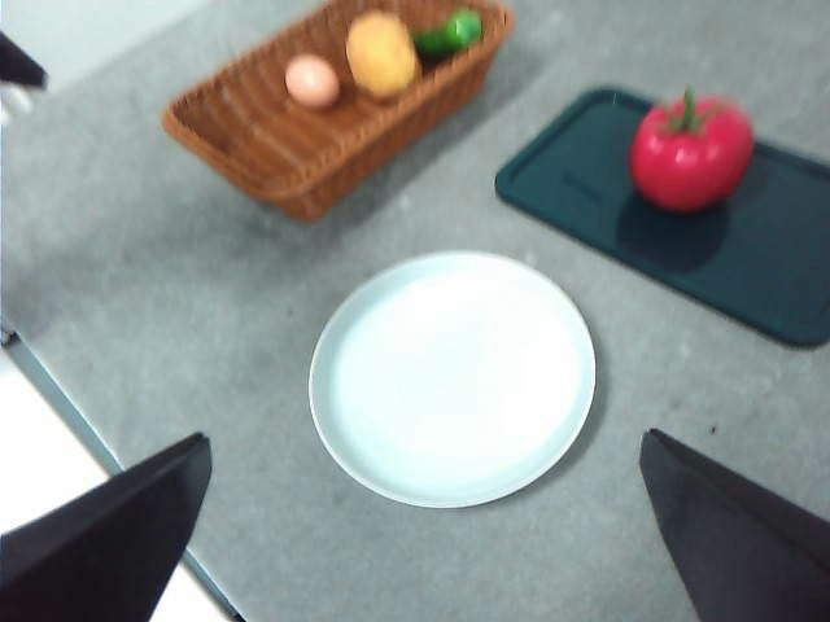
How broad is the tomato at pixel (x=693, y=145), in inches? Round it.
Best guess: 3 in.
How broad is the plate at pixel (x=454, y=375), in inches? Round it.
Best guess: 7 in.
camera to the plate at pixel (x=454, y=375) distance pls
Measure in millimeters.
About 392 mm.
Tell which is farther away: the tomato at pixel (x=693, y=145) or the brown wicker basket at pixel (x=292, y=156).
The farther one is the brown wicker basket.
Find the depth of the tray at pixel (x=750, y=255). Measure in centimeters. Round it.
The camera is 41 cm from the tray at pixel (x=750, y=255).
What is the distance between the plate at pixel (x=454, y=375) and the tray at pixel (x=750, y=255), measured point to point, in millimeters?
Close to 221 mm.
